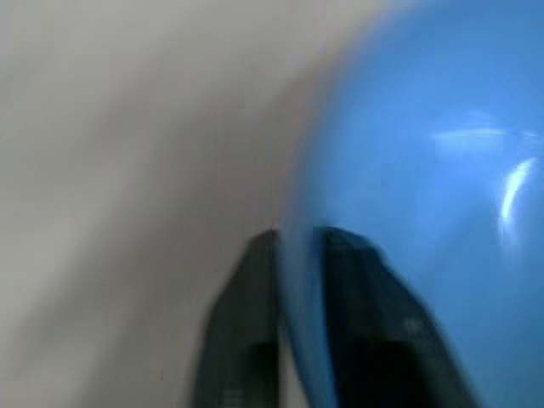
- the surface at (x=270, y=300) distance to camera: 2.6 in
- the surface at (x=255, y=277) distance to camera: 2.8 in
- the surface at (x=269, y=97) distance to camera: 5.2 in
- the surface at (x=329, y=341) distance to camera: 2.7 in
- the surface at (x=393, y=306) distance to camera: 2.6 in
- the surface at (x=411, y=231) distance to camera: 4.4 in
